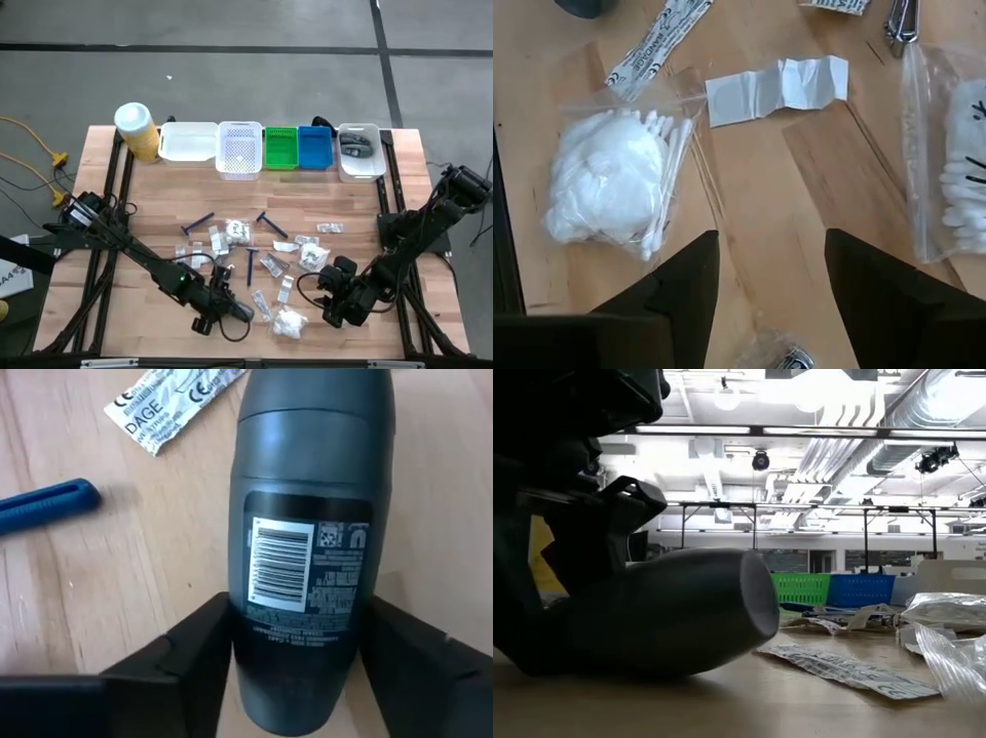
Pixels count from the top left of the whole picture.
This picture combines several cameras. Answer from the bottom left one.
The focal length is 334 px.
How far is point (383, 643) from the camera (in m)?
0.084
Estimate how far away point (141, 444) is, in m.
0.123
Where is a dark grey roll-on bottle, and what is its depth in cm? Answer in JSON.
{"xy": [309, 523], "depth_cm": 7.8}
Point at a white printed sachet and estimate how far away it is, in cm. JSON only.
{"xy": [175, 406], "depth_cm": 12.4}
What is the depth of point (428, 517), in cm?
11.1
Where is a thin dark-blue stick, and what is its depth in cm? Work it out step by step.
Position in the image: (10, 513)
Endpoints: (10, 497), (19, 531)
Apparent size = sqrt((19 - 10)^2 + (531 - 497)^2) = 35 px
Real size: about 1.2 cm
Depth = focal length * real size / apparent size = 334 * 1.2 / 35 = 11.5 cm
